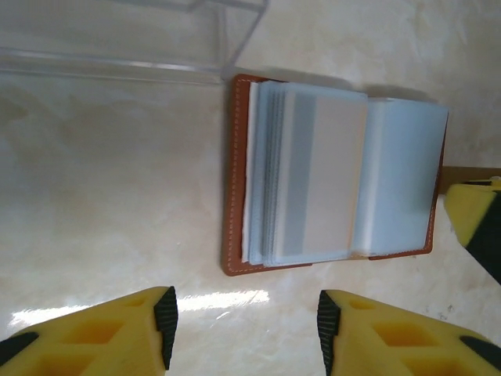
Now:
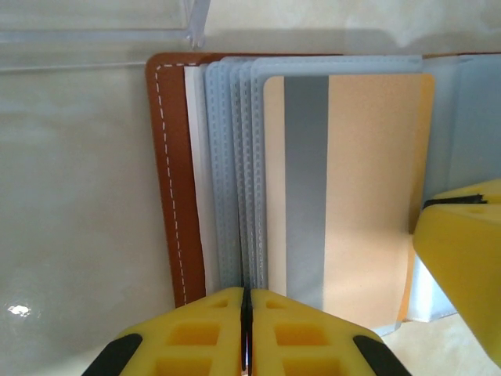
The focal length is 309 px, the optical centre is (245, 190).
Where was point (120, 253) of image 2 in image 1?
[170, 187]
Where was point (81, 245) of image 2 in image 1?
[151, 179]
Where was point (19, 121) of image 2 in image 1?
[131, 105]
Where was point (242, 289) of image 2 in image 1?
on the gripper
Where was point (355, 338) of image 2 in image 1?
on the gripper
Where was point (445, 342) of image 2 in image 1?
[367, 290]
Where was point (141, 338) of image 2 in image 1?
on the gripper
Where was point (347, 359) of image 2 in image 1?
on the gripper
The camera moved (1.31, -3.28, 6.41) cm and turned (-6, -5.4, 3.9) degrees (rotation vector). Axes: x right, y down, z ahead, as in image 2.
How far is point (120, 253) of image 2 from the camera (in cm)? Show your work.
Match in image 1: (170, 187)
Lens distortion: small
With the camera's turn undone = (170, 187) rotated by (6, 5.4, -3.9) degrees = (199, 159)
Parallax in y = 159 - 253 = -94 px
Pixels from centre = 159 - 190 = -31 px
Depth = (focal length * move down - pixels from centre * move ahead) / parallax = (309 * (-3.28) - (-31) * 6.41) / (-94) = (-1013.52 - (-198.71)) / (-94) = -814.81 / (-94) = 8.7 cm
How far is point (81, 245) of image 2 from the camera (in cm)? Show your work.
Match in image 1: (151, 179)
Lens distortion: small
With the camera's turn undone = (151, 179) rotated by (6, 5.4, -3.9) degrees = (180, 152)
Parallax in x = 180 - 81 = 99 px
Pixels from centre = 180 - 245 = -65 px
Depth = (focal length * move right - pixels from centre * move ahead) / parallax = (309 * 1.31 - (-65) * 6.41) / 99 = (404.79 - (-416.65)) / 99 = 821.44 / 99 = 8.3 cm
